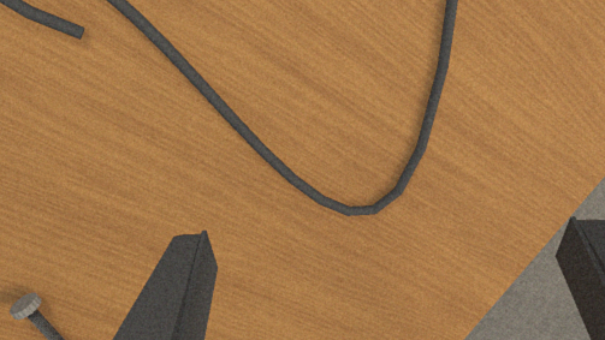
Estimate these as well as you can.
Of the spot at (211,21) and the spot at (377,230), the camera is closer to the spot at (211,21).
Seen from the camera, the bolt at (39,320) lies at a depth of 27.0 centimeters.
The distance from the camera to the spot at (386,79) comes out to 26.6 centimeters.
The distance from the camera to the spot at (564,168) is 31.7 centimeters.
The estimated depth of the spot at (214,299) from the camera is 30.0 centimeters.
